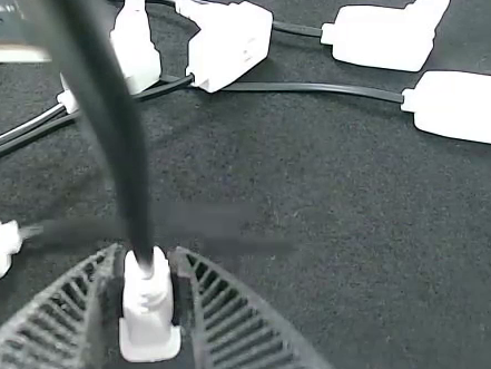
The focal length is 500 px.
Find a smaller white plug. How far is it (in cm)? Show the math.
Location: (146, 312)
Endpoints: (123, 304), (173, 304)
Span in the image = 173 - 123 = 50 px
Real span ~ 1.2 cm
Distance from the camera = focal length * real span / span in the image = 500 * 1.2 / 50 = 12.0 cm
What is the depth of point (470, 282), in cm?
21.6
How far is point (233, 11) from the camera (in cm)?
26.6
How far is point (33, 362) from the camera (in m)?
0.089
